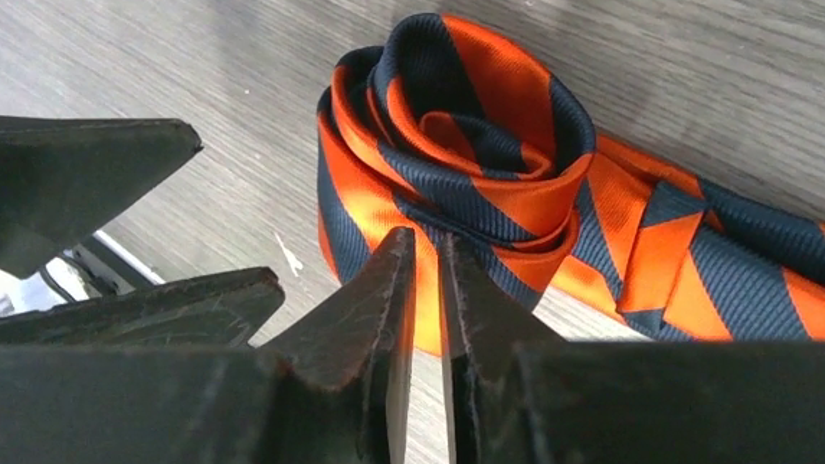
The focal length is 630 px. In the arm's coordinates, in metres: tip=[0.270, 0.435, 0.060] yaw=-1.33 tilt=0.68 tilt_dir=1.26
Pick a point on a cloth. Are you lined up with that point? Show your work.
Cloth: pixel (464, 149)
Where the gripper would land if lowered straight down: (516, 165)
Gap right in the picture ≈ 0.002 m
Gap up in the picture ≈ 0.019 m
Picture right, in the arm's axes = (cos(yaw), sin(yaw)) = (cos(-1.33), sin(-1.33)) = (0.238, -0.971)
Picture up, in the arm's axes = (-sin(yaw), cos(yaw)) = (0.971, 0.238)
Move = gap right × picture right + gap up × picture up = 0.002 × (0.238, -0.971) + 0.019 × (0.971, 0.238) = (0.019, 0.003) m
Target = tip + move = (0.270, 0.435) + (0.019, 0.003) = (0.289, 0.438) m
Distance to move = √(0.019² + 0.003²) = 0.019 m
Lined up (within 0.02 m)? 0.019 < 0.02, so yes
